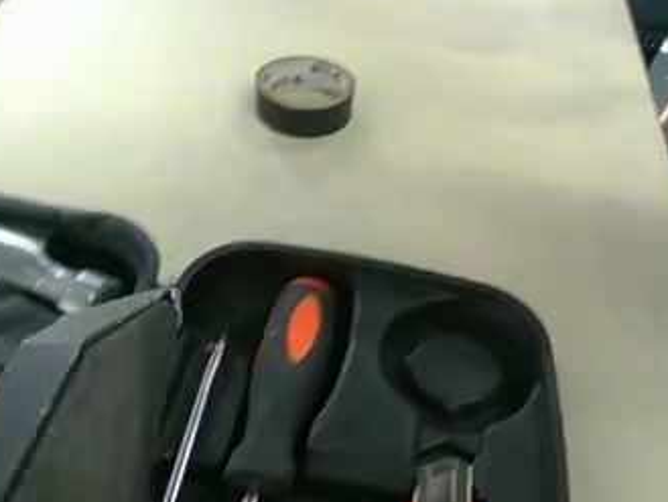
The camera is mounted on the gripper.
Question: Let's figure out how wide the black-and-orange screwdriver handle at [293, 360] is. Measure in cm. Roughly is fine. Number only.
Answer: 2

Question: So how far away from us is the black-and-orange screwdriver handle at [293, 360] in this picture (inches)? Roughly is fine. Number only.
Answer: 11

